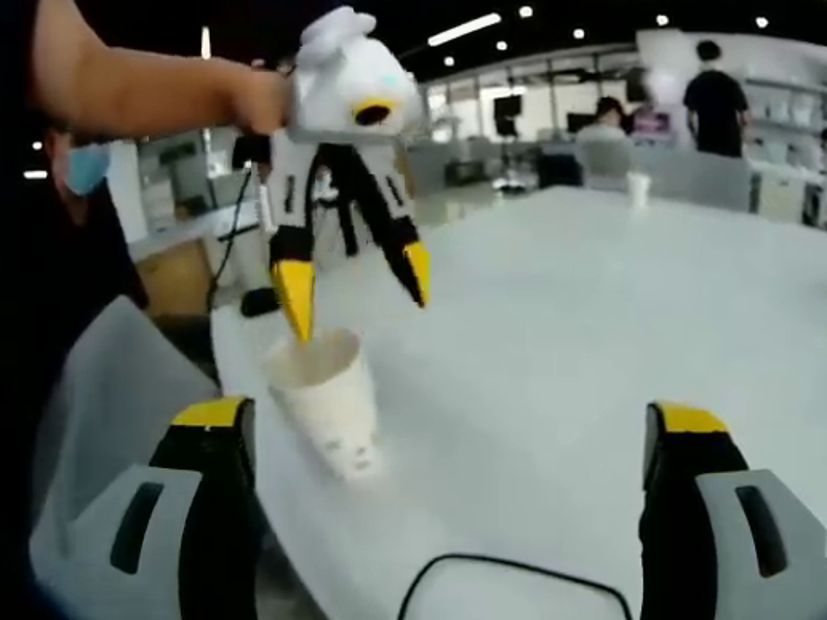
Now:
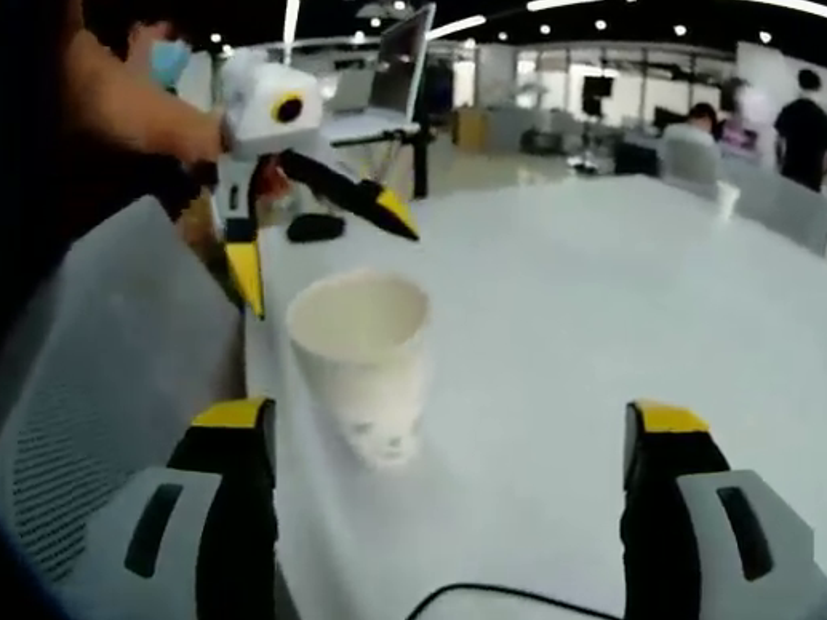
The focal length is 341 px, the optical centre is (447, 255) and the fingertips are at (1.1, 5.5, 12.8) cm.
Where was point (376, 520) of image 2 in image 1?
[358, 515]
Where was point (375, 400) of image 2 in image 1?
[341, 421]
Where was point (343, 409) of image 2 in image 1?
[315, 433]
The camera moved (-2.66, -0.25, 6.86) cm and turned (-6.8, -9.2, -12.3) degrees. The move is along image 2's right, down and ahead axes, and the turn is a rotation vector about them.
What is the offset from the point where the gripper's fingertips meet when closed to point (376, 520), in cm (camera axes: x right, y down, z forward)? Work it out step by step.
Match in image 1: (358, 515)
Lens distortion: noticeable, but triangulation still works here
Without the rotation = (358, 515) rotated by (6.8, 9.2, 12.3) degrees = (376, 432)
Shift in y = 432 − 520 = -88 px
Pixels from centre = 432 − 255 = 177 px
Depth = (focal length × move down − pixels from centre × move ahead) / shift = (341 × (-0.25) − 177 × 6.86) / (-88) = (-85.25 − 1214.22) / (-88) = -1299.47 / (-88) = 14.8 cm
Right of the camera ≈ -4.0 cm
Down from the camera ≈ 15.2 cm
From the fingertips = (right, down, depth) − fingertips = (-4.0, 15.2, 14.8) − (1.1, 5.5, 12.8) = (-5.1, 9.7, 2.0) cm
Is that point where the fingertips would close? no
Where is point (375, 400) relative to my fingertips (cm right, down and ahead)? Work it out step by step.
Match in image 1: (341, 421)
Lens distortion: too large to triangulate
Depth ≈ 14.2 cm
Right of the camera ≈ -3.3 cm
Down from the camera ≈ 6.6 cm
From the fingertips = (right, down, depth) − fingertips = (-3.3, 6.6, 14.2) − (1.1, 5.5, 12.8) = (-4.4, 1.1, 1.4) cm
Is that point where the fingertips would close? maybe
